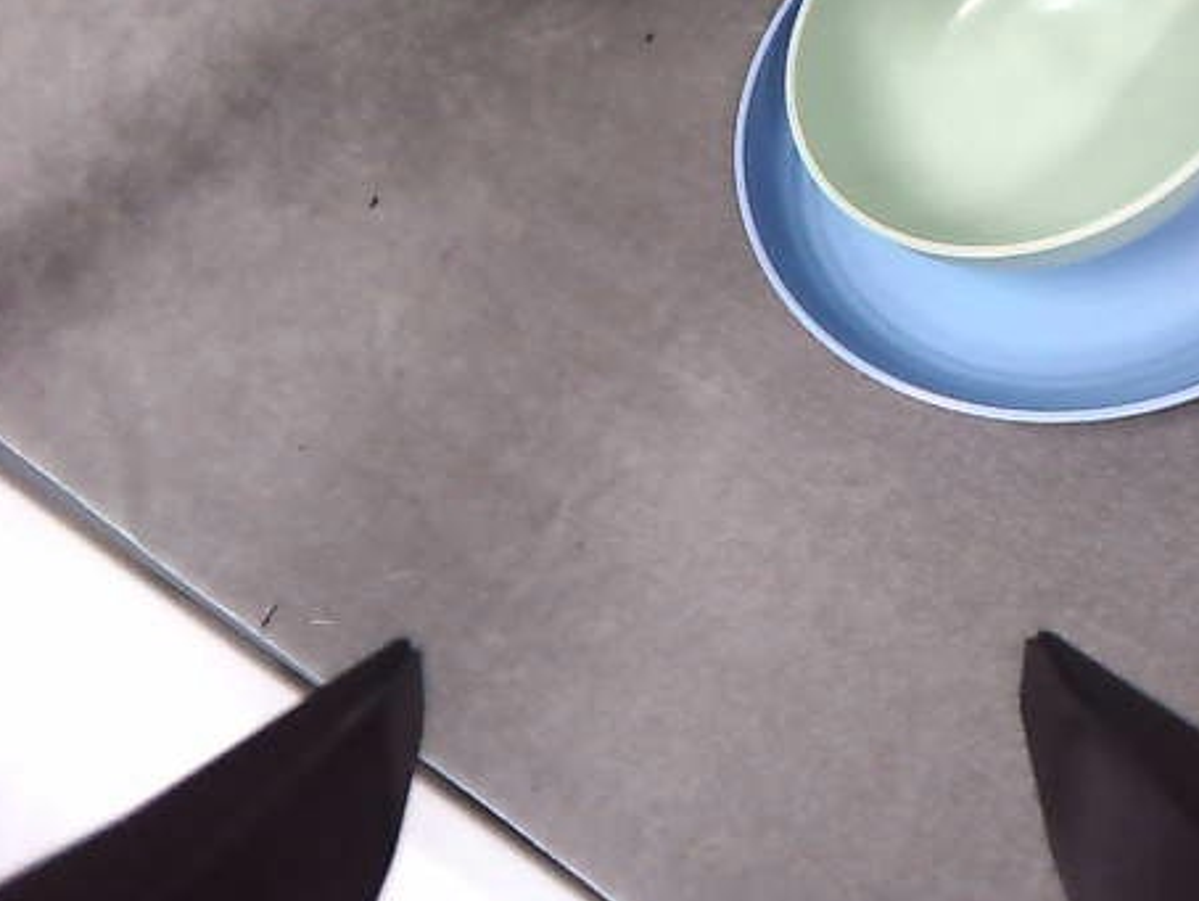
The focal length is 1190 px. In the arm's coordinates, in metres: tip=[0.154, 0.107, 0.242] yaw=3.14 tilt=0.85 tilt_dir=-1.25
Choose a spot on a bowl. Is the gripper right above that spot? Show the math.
Bowl: pixel (1031, 25)
Where the gripper would land: (1006, 833)
Gap right in the image ≈ 0.033 m
Gap up in the image ≈ 0.239 m
Image right, in the arm's axes = (cos(yaw), sin(yaw)) = (cos(3.14), sin(3.14)) = (-1.000, 0.002)
Image up, in the arm's axes = (-sin(yaw), cos(yaw)) = (-0.002, -1.000)
Move = gap right × image right + gap up × image up = 0.033 × (-1.000, 0.002) + 0.239 × (-0.002, -1.000) = (-0.033, -0.239) m
Goal = tip + move = (0.154, 0.107) + (-0.033, -0.239) = (0.121, -0.132) m
Distance to move = √((-0.033)² + (-0.239)²) = 0.241 m
Lined up (within 0.02 m)? 0.241 ≥ 0.02, so no
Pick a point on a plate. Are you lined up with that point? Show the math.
Plate: pixel (1123, 326)
Where the gripper would land: (1006, 833)
Gap right in the image ≈ 0.048 m
Gap up in the image ≈ 0.137 m
Image right, in the arm's axes = (cos(yaw), sin(yaw)) = (cos(3.14), sin(3.14)) = (-1.000, 0.002)
Image up, in the arm's axes = (-sin(yaw), cos(yaw)) = (-0.002, -1.000)
Move = gap right × image right + gap up × image up = 0.048 × (-1.000, 0.002) + 0.137 × (-0.002, -1.000) = (-0.048, -0.137) m
Goal = tip + move = (0.154, 0.107) + (-0.048, -0.137) = (0.106, -0.030) m
Distance to move = √((-0.048)² + (-0.137)²) = 0.145 m
Lined up (within 0.02 m)? 0.145 ≥ 0.02, so no
